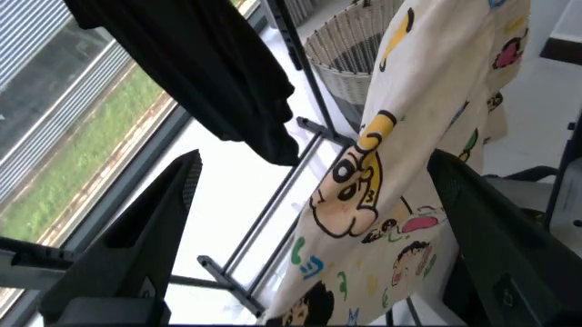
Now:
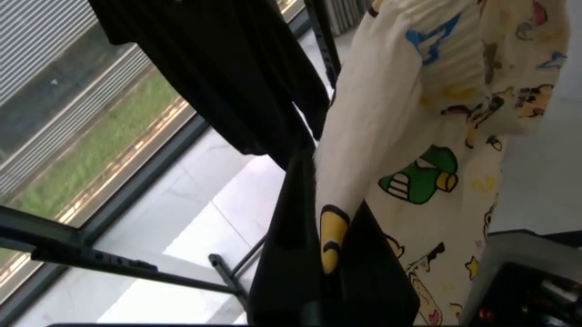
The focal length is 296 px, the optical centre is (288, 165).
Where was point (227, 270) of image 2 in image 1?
[218, 268]
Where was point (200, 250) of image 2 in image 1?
[187, 257]
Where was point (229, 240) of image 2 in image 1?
[216, 242]
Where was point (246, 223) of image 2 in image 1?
[231, 222]
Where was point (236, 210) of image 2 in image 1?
[218, 211]
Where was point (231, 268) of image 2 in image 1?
[221, 265]
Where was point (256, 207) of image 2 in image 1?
[238, 205]
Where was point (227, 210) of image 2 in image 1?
[209, 213]
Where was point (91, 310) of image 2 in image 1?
out of view
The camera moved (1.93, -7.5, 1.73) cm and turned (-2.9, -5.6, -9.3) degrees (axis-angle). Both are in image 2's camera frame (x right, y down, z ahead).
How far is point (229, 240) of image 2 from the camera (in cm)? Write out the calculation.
Same point in image 1: (216, 242)
Lens distortion: small
Corrected for the turn = (216, 242) rotated by (2.9, 5.6, 9.3) degrees = (237, 215)
Disparity in y = 215 - 240 = -25 px
Pixels from centre = 215 - 165 = 50 px
Depth = (focal length × move down - pixels from centre × move ahead) / disparity = (296 × (-7.5) - 50 × 1.73) / (-25) = (-2220 - 86.5) / (-25) = -2306.5 / (-25) = 92.3 cm
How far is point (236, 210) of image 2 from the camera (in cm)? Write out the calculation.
Same point in image 1: (218, 211)
Lens distortion: small
Corrected for the turn = (218, 211) rotated by (2.9, 5.6, 9.3) degrees = (243, 186)
Disparity in y = 186 - 210 = -24 px
Pixels from centre = 186 - 165 = 21 px
Depth = (focal length × move down - pixels from centre × move ahead) / disparity = (296 × (-7.5) - 21 × 1.73) / (-24) = (-2220 - 36.33) / (-24) = -2256.33 / (-24) = 94.0 cm
